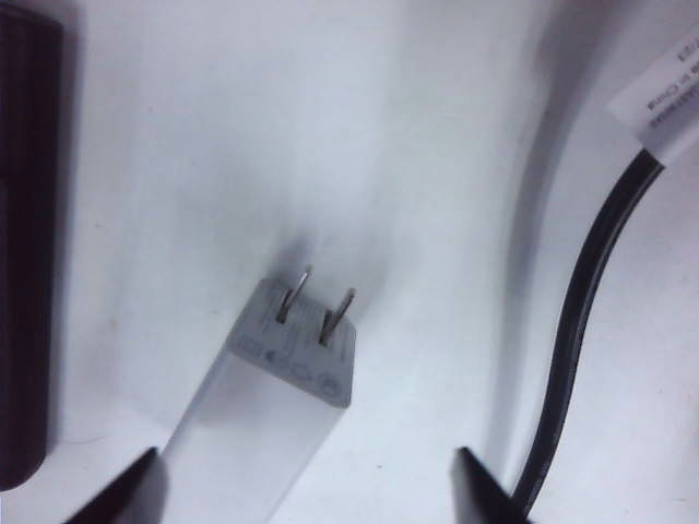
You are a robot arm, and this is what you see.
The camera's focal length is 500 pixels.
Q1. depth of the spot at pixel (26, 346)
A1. The camera is 5.6in from the spot at pixel (26, 346).

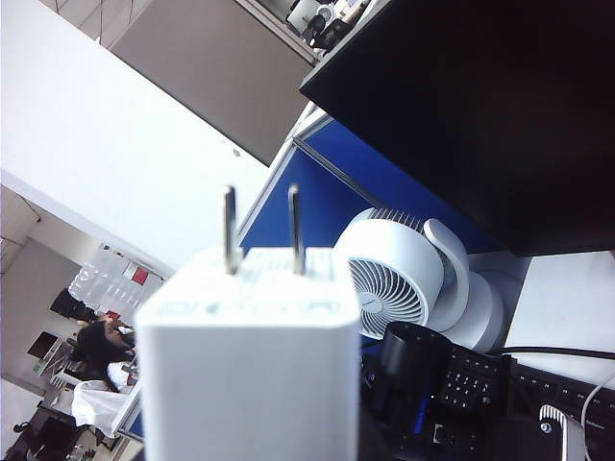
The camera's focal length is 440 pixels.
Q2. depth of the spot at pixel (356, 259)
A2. The camera is 27.4in from the spot at pixel (356, 259).

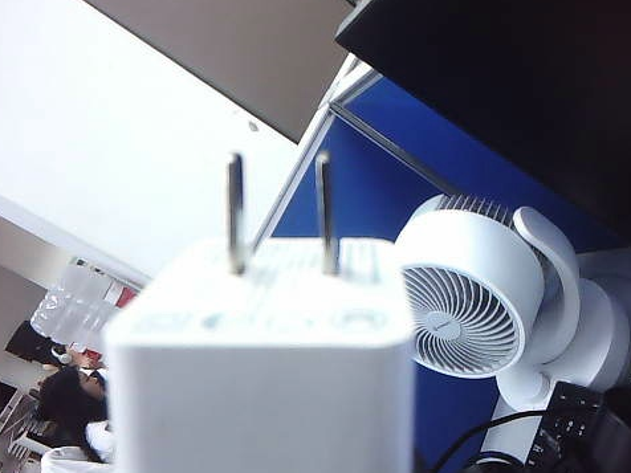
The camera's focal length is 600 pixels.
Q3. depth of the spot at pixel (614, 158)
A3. The camera is 17.4in from the spot at pixel (614, 158).

